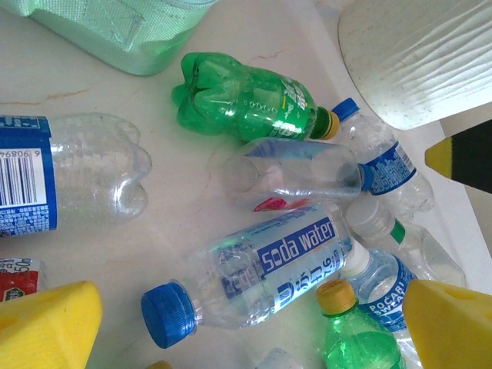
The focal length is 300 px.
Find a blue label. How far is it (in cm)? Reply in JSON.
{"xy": [28, 196], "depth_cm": 12.6}
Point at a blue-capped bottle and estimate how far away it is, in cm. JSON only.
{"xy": [251, 272], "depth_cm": 18.0}
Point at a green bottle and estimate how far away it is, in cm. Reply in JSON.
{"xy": [226, 96], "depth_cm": 21.3}
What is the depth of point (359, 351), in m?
0.229
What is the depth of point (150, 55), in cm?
21.2
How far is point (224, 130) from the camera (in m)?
0.232
